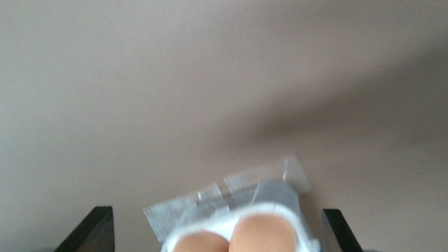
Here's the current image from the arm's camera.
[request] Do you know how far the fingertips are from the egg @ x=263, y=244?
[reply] ~6.9 centimeters
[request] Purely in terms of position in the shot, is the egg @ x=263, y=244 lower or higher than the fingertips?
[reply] lower
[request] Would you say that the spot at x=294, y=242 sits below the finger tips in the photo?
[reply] yes
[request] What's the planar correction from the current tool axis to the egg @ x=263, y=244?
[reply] right: 2.3 centimeters, down: 4.3 centimeters
